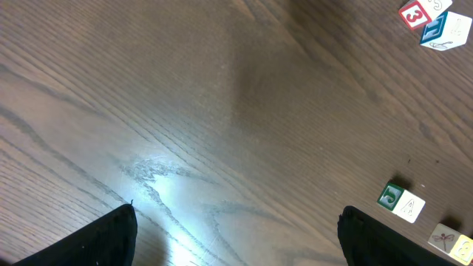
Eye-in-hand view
[request] How far must you still advance to be level with the block at (446, 32)?
[reply] 210 mm
[request] For the block at (446, 32), what's the left/right correction for the gripper?
[reply] right 226 mm
[request] Need the vertical delta between the gripper's pointing axis and the block at (446, 32) in tool coordinates.
[reply] up 57 mm
